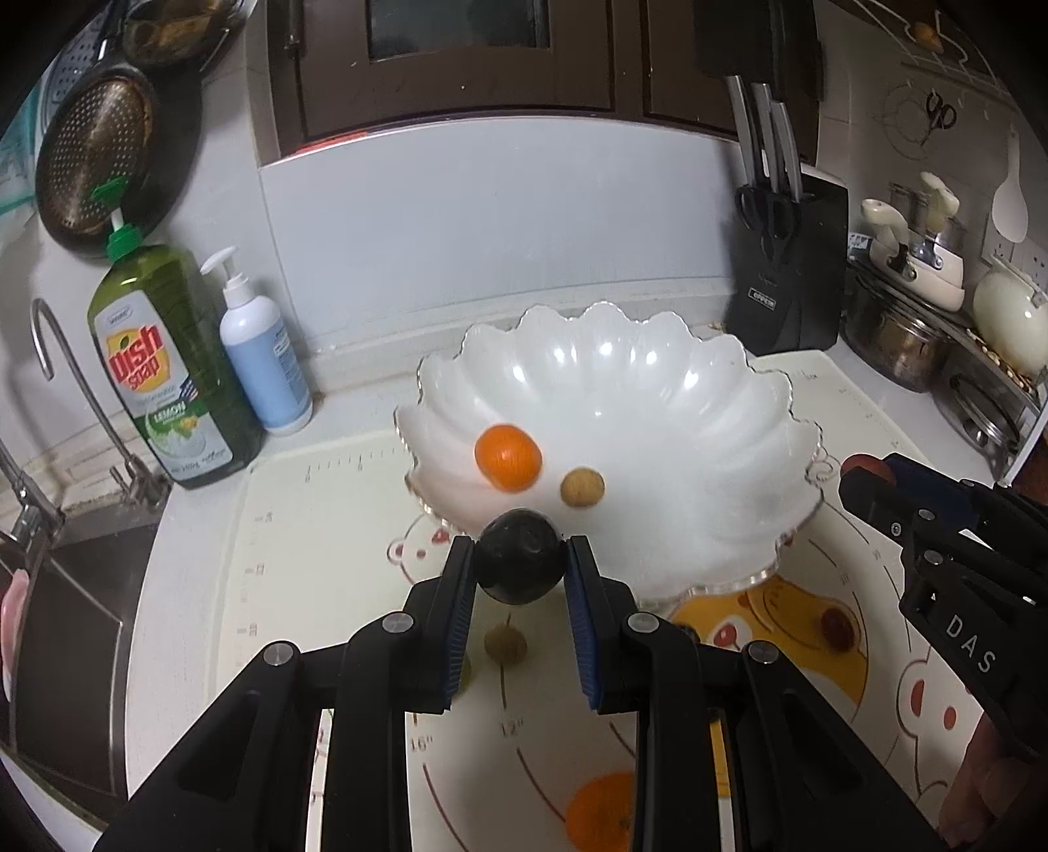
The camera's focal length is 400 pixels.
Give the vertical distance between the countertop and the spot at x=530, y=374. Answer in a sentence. Its height is 2.9 centimetres.
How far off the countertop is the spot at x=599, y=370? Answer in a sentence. Its height is 2.7 centimetres.
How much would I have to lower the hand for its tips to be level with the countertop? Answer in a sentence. The drop is 10.7 centimetres.
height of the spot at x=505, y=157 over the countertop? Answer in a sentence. It's 20.7 centimetres up.
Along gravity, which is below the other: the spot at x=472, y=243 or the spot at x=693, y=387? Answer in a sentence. The spot at x=693, y=387 is lower.
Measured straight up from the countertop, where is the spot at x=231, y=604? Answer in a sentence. It's 0.0 centimetres up.
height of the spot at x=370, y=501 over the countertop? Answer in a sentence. It's 0.0 centimetres up.
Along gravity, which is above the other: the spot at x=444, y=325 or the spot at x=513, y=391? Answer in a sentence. The spot at x=444, y=325 is higher.
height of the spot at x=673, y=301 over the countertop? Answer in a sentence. It's 3.8 centimetres up.
